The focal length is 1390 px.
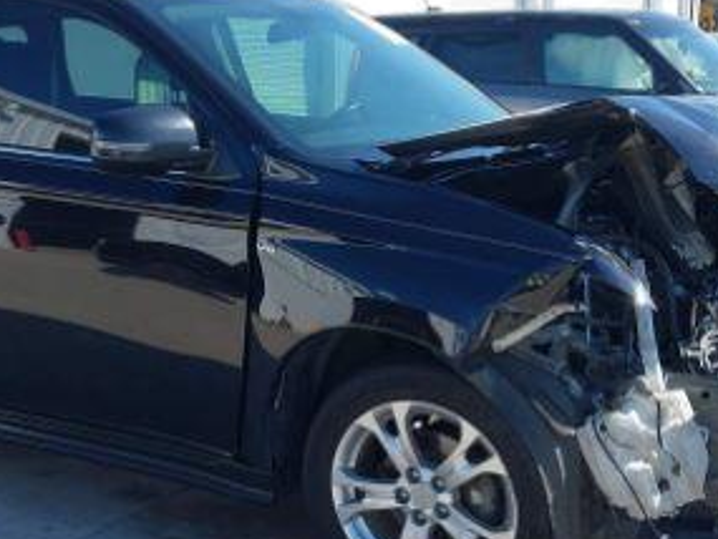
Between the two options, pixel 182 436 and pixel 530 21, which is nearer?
pixel 182 436

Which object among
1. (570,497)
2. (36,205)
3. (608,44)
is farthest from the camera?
(608,44)

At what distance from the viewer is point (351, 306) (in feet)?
13.0

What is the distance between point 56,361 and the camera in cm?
460

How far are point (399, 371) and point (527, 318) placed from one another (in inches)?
16.9

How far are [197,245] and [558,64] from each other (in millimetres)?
6103

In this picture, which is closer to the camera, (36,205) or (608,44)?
(36,205)

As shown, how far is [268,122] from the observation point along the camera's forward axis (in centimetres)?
429

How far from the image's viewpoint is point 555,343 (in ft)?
12.7

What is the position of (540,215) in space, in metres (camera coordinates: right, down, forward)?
(0.51, -0.15, 3.98)

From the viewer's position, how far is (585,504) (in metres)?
3.81

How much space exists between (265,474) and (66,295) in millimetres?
903

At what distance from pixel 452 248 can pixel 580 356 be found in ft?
1.52

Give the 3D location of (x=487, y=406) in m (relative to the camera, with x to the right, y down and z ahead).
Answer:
(0.35, 0.38, 3.84)

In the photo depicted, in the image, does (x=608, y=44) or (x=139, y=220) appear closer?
(x=139, y=220)

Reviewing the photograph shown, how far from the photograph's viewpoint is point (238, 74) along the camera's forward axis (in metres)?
4.46

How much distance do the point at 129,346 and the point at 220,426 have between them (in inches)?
16.1

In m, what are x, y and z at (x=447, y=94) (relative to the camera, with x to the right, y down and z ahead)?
(0.32, -0.64, 5.17)

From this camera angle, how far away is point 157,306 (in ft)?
14.2

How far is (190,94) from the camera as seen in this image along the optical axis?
435 centimetres

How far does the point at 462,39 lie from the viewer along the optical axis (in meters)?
10.3

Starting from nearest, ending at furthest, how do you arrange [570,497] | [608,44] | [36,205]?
[570,497]
[36,205]
[608,44]

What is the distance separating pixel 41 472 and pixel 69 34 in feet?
5.78
